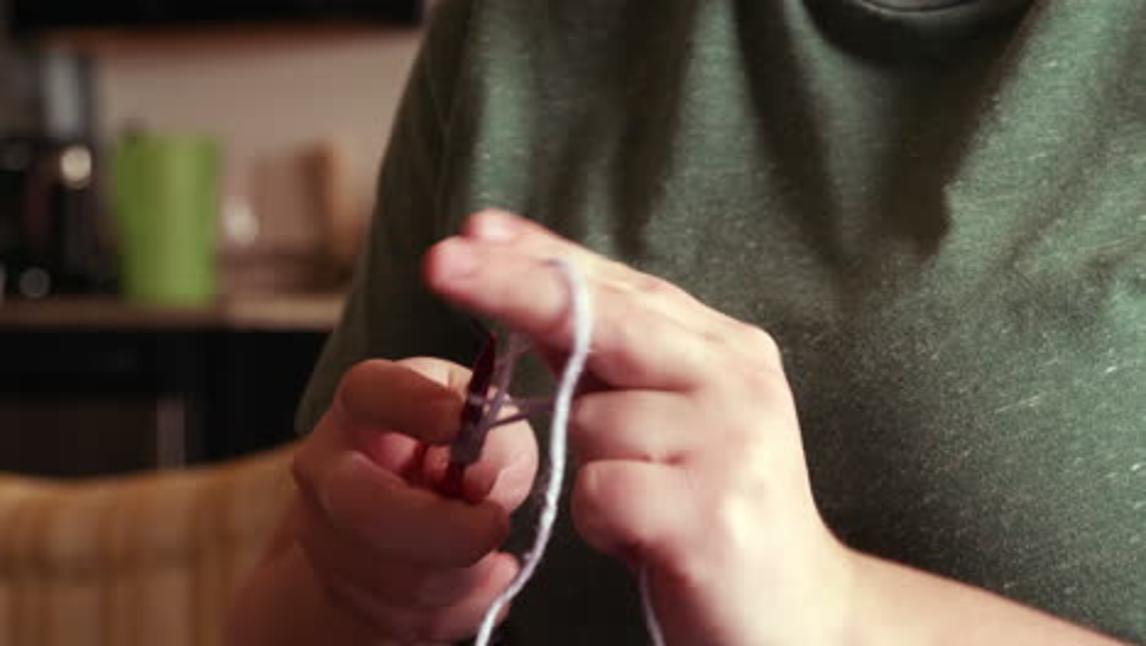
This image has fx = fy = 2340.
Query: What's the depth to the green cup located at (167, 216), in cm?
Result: That's 248.1 cm.
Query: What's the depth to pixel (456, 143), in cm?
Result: That's 134.0 cm.
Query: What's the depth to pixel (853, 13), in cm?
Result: That's 130.4 cm.
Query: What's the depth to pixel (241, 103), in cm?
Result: That's 263.2 cm.
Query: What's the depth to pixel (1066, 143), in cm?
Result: That's 127.0 cm.
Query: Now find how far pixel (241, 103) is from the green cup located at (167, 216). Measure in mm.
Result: Around 209 mm, point to point.
